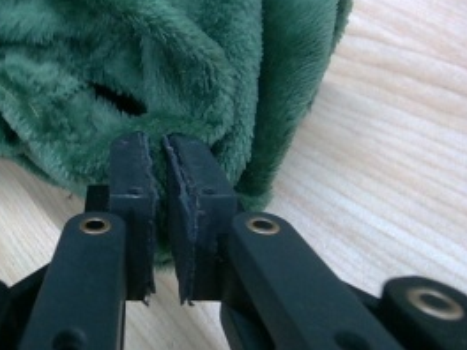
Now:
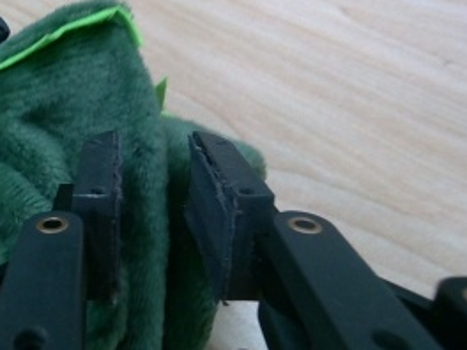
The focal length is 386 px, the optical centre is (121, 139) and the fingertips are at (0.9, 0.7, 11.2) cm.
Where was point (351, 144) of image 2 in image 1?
[422, 12]
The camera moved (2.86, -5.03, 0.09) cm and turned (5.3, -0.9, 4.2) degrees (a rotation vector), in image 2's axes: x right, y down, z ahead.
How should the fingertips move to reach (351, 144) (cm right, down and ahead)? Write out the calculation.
Same point in image 1: (422, 12)
Lens distortion: small
Without the rotation = (422, 12) rotated by (-5.3, 0.9, -4.2) degrees = (414, 28)
Shift in y = 28 − 144 = -116 px
Pixels from centre = 28 − 139 = -111 px
Depth = (focal length × move down − pixels from centre × move ahead) / shift = (386 × (-5.03) − (-111) × 0.09) / (-116) = (-1941.58 − (-9.99)) / (-116) = -1931.59 / (-116) = 16.7 cm
Right of the camera = (x − centre x) × depth / focal length = (351 − 121) × 16.7 / 386 = 10.0 cm
Down from the camera = (y − centre y) × depth / focal length = (144 − 139) × 16.7 / 386 = 0.2 cm
Offset = (right, down, depth) − fingertips = (10.0, 0.2, 16.7) − (0.9, 0.7, 11.2) = (9.1, -0.5, 5.5) cm
Would closing now pinch that exact spot? no
